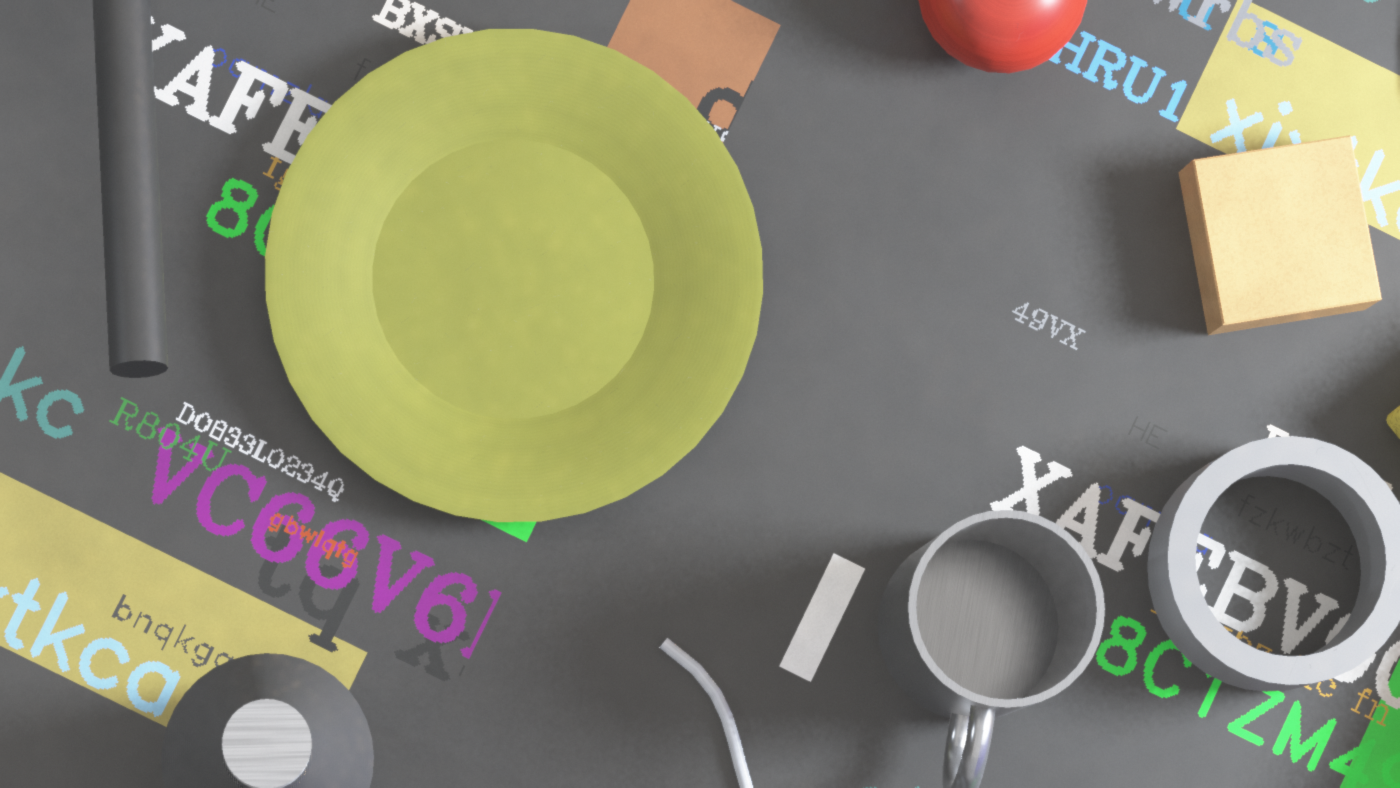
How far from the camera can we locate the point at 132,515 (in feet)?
6.668

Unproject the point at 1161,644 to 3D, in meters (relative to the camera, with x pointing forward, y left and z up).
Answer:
(2.060, -0.185, -0.100)

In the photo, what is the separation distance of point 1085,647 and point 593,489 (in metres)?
0.210

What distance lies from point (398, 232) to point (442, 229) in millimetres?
18

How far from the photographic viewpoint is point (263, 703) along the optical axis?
5.670ft

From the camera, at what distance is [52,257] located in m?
2.042

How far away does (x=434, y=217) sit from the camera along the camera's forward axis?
205.2 centimetres

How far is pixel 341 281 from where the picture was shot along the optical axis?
6.695ft

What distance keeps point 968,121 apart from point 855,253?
0.234 feet

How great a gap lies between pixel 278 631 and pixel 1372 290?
456 mm

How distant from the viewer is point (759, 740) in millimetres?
2042

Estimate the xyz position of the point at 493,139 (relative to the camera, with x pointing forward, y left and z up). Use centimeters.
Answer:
(205.7, 8.3, 10.2)

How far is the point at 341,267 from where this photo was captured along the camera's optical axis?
6.698 feet

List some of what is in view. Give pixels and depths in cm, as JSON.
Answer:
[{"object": "plate", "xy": [514, 275], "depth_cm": 205.2}, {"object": "bottle", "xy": [267, 729], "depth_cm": 172.7}]

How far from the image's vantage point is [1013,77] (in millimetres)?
2082
